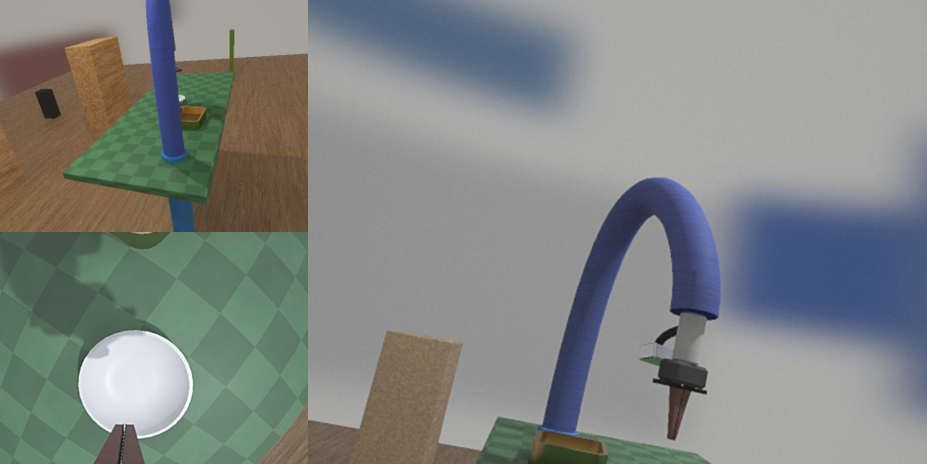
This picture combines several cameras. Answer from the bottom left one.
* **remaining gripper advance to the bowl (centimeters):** 9
